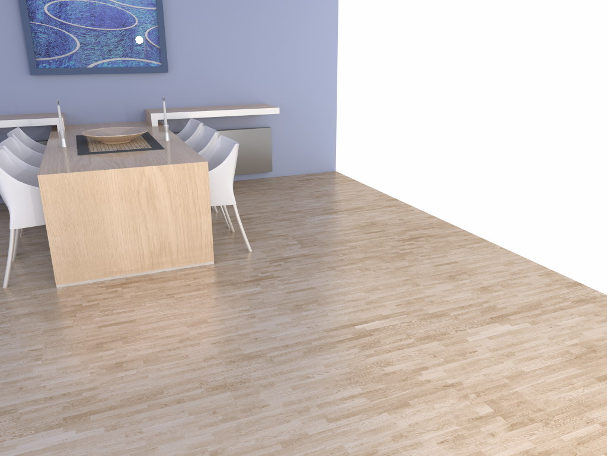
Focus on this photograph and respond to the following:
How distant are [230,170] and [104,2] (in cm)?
250

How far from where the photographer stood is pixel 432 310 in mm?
2983

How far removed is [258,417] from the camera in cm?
212

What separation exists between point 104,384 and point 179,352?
37 cm

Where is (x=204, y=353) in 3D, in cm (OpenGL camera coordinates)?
(-48, -61, -257)

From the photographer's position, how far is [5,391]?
2288mm

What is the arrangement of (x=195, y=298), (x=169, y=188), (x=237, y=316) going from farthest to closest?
(x=169, y=188) → (x=195, y=298) → (x=237, y=316)

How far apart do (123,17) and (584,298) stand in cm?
457

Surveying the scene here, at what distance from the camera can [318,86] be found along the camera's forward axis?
6.04 meters

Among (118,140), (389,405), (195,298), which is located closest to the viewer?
(389,405)

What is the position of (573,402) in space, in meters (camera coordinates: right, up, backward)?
(1.13, -0.73, -2.20)

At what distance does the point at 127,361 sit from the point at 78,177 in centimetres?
125

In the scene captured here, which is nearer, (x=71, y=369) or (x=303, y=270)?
(x=71, y=369)

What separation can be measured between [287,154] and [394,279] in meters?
3.10

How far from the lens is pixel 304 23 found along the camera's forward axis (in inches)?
227

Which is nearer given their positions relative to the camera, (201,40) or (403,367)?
(403,367)

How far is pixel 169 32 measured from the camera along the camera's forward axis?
5.26 m

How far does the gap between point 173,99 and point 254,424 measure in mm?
4159

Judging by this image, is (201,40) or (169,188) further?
(201,40)

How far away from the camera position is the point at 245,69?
566cm

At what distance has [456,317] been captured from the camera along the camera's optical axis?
2898mm

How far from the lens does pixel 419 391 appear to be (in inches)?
89.5

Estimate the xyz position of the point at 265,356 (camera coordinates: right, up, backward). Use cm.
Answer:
(-18, -62, -254)
